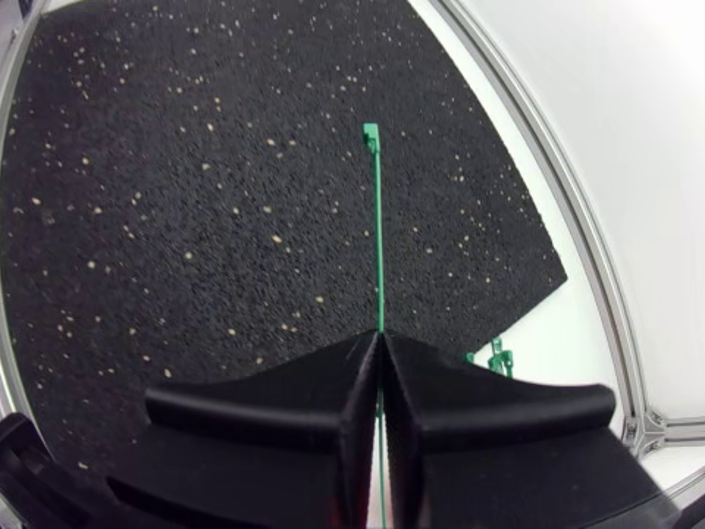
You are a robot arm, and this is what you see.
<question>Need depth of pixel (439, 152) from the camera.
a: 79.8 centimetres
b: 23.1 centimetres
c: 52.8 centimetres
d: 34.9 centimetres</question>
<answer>d: 34.9 centimetres</answer>
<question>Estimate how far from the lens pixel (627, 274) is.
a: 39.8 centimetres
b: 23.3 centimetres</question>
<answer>a: 39.8 centimetres</answer>
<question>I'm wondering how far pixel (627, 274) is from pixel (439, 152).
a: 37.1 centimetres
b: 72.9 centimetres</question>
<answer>a: 37.1 centimetres</answer>
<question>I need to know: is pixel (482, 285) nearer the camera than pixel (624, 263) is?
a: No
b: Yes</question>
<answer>b: Yes</answer>
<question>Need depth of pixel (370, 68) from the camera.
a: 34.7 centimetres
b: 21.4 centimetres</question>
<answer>a: 34.7 centimetres</answer>
